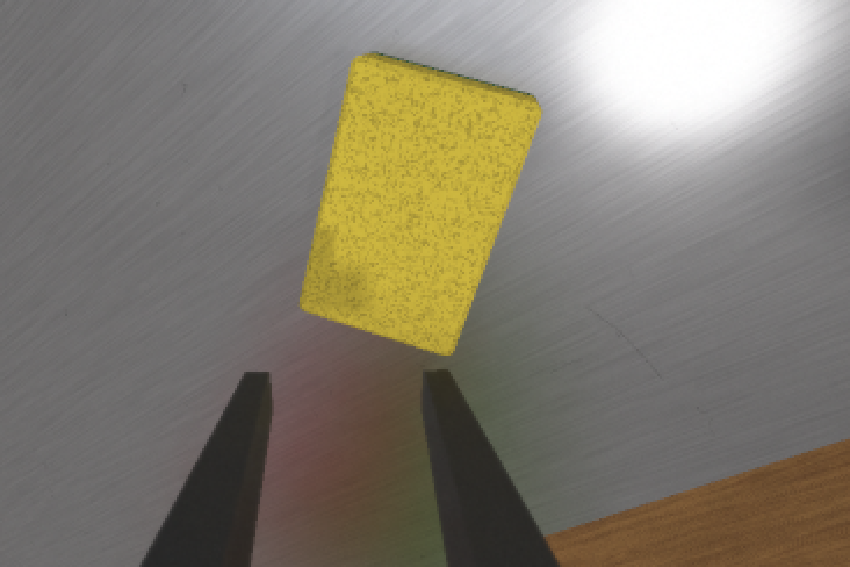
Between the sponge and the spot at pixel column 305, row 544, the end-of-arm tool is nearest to the sponge.
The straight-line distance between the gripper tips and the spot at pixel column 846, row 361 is 22.8 centimetres.
